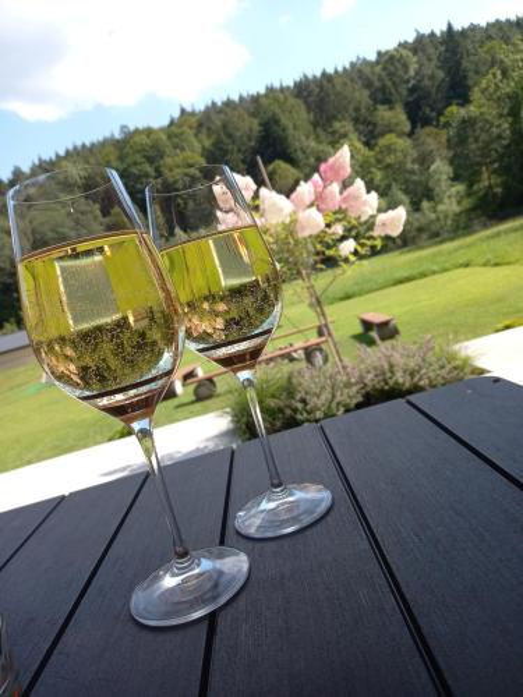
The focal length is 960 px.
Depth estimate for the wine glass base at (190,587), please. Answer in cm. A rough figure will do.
51
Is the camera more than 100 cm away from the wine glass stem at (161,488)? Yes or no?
No
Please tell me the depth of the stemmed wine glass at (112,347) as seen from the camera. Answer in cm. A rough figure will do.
48
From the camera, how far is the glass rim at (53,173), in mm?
513
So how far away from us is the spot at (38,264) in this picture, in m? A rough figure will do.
0.49
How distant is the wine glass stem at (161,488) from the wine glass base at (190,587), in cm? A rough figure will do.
5
